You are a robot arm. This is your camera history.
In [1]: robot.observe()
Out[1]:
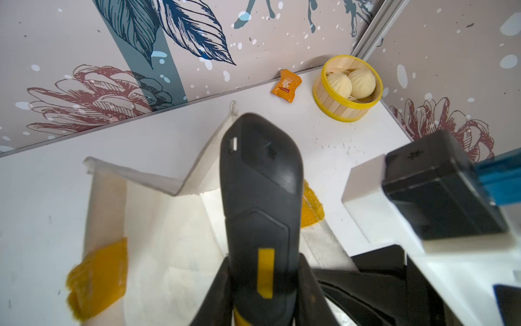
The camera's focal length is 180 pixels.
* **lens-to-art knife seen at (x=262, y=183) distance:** 6.6 cm
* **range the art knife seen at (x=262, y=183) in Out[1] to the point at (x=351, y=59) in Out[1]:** 56.8 cm
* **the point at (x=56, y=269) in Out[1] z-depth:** 30.0 cm
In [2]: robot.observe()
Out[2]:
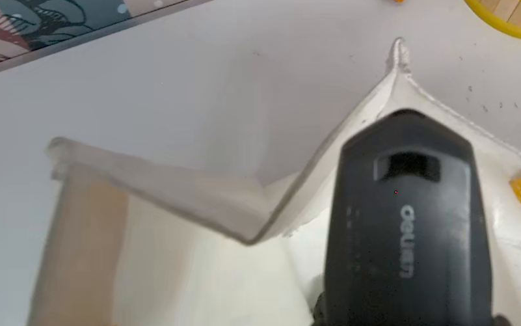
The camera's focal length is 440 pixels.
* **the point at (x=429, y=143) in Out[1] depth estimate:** 7.2 cm
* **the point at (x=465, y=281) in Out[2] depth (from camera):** 7.5 cm
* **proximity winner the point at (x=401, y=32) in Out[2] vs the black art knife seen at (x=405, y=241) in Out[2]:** the black art knife seen at (x=405, y=241) in Out[2]
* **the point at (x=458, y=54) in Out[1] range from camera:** 41.5 cm
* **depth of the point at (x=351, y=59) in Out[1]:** 50.2 cm
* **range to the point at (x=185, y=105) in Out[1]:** 45.4 cm
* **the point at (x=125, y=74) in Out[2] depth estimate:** 44.3 cm
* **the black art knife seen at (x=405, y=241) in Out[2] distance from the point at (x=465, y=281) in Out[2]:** 1.3 cm
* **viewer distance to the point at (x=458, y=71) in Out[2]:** 40.3 cm
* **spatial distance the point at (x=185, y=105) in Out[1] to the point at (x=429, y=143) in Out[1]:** 47.2 cm
